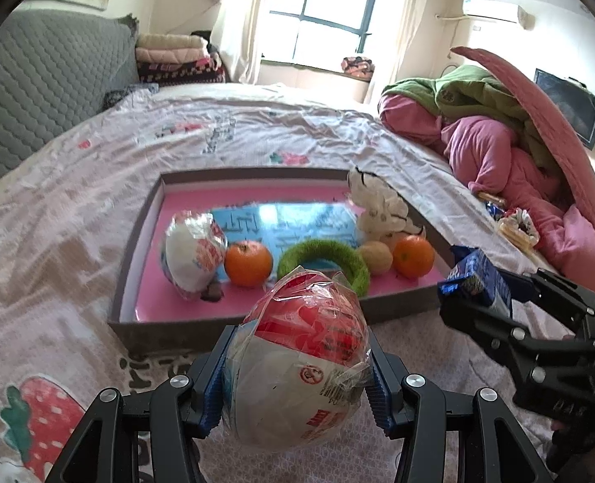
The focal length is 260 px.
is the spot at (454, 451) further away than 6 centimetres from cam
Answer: yes
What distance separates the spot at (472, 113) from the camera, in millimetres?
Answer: about 625 millimetres
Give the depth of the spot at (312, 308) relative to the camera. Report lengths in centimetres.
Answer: about 8.4 centimetres
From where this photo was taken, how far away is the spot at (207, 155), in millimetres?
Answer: about 406 millimetres
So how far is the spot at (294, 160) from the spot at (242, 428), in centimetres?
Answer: about 42.3 centimetres
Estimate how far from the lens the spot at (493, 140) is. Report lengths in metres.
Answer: about 0.489 metres
